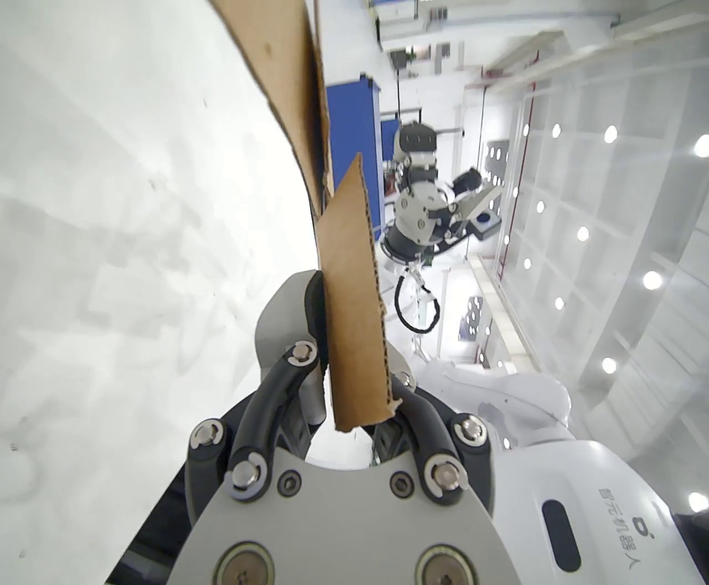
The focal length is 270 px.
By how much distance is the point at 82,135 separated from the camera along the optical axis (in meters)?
0.191

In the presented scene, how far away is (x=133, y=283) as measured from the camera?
9.45 inches

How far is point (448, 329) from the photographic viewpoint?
23.635 ft

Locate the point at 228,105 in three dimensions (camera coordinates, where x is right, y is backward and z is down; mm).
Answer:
(-165, -359, -273)

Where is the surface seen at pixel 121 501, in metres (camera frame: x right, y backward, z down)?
(-0.204, -0.220, 0.183)

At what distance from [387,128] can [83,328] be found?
3.092 meters

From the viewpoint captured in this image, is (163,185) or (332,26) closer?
(163,185)

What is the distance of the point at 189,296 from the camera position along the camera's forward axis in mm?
304

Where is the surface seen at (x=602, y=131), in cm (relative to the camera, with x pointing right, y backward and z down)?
(423.8, -398.2, -277.3)

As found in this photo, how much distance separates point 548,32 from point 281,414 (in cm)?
801.0

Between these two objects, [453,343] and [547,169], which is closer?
[547,169]

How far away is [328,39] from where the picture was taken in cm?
279.7

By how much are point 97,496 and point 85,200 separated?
0.801 ft

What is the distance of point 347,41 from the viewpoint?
3.380 meters

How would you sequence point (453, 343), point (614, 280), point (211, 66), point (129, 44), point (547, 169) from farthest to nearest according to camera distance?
point (453, 343) → point (547, 169) → point (614, 280) → point (211, 66) → point (129, 44)

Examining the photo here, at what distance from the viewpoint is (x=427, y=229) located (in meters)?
0.317

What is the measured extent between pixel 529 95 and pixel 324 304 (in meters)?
8.718

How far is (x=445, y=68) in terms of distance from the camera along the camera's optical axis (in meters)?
6.188

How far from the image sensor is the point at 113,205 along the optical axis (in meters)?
0.220

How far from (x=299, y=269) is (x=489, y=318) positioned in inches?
289.93

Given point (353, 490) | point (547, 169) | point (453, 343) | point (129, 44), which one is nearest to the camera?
point (353, 490)

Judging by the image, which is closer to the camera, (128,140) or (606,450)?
(128,140)

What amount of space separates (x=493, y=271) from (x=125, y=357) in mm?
8286
